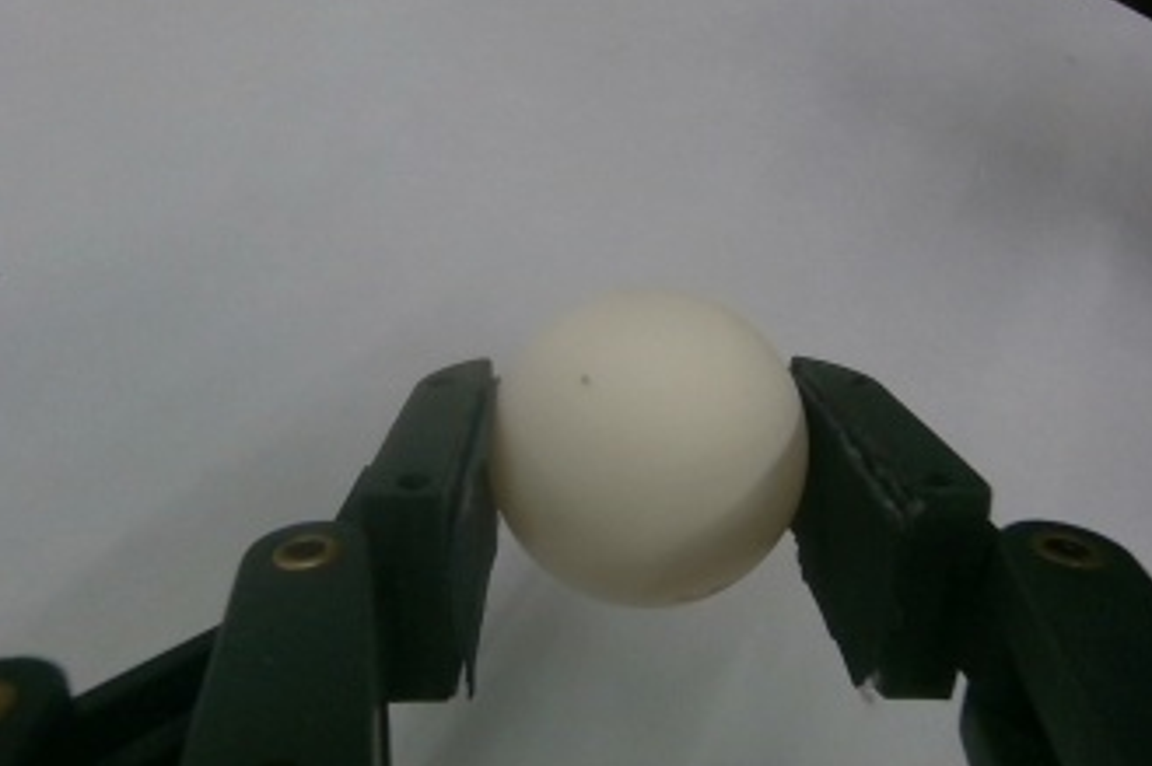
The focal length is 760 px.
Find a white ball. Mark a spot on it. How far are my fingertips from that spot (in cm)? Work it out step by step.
Where the fingertips would meet: pixel (632, 425), depth ~ 11.4 cm
White ball: pixel (653, 442), depth ~ 7.3 cm
Ahead = object depth - fingertip depth = 7.3 - 11.4 = -4.1 cm
Right of the fingertips ~ -0.1 cm
Down from the fingertips ~ -0.1 cm
Straight-line distance = sqrt(ahead**2 + right**2 + down**2) = sqrt((-4.1)**2 + (-0.1)**2 + (-0.1)**2) = 4.1 cm
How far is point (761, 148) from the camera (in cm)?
23.9
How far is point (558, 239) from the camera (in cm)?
19.6
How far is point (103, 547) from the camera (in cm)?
13.1
